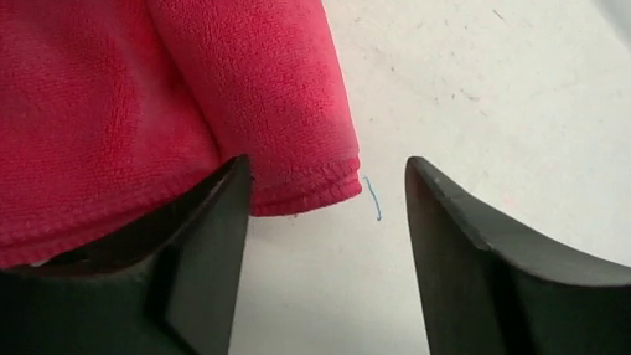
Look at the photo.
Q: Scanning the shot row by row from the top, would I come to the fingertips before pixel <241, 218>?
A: Yes.
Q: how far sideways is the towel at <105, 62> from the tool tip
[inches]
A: About 2.9 inches left, I think.
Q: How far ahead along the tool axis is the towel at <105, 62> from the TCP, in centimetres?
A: It's 3.3 centimetres.
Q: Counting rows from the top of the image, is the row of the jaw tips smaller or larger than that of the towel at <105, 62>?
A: The row number is larger for the jaw tips.
